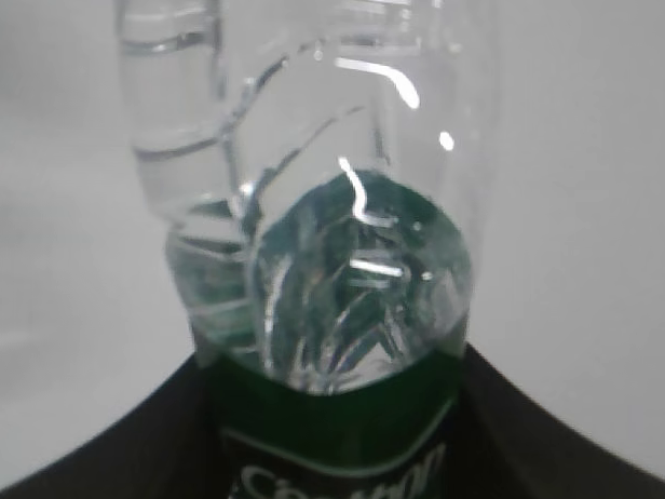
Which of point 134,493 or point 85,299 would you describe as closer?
point 134,493

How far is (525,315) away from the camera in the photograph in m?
0.42

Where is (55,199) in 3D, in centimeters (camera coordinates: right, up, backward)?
(-13.3, 2.4, -25.6)

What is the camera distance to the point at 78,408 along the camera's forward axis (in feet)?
0.92

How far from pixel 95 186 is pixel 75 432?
127 mm

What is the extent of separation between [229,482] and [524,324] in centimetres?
36.7

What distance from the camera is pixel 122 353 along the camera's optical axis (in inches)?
12.05

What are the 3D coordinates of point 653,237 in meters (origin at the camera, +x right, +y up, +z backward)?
(0.240, 0.009, -0.399)

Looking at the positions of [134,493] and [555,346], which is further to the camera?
[555,346]

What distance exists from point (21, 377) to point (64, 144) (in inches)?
4.35

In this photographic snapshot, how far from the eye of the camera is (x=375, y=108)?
1.114 ft

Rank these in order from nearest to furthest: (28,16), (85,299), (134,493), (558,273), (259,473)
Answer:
(134,493)
(259,473)
(28,16)
(85,299)
(558,273)

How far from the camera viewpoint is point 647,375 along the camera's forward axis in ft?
1.40

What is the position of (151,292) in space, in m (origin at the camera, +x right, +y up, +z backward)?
(-0.109, -0.026, -0.323)

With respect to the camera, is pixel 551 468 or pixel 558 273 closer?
pixel 551 468

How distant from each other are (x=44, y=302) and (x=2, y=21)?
126mm

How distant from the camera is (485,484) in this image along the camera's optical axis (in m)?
0.07

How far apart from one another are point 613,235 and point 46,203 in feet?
1.23

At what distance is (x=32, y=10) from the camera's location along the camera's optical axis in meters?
0.24

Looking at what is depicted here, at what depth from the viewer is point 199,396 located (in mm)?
87

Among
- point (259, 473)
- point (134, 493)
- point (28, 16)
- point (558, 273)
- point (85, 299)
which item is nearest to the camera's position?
point (134, 493)

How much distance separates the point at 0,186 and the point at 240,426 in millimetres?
200

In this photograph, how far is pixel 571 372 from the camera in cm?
43.1
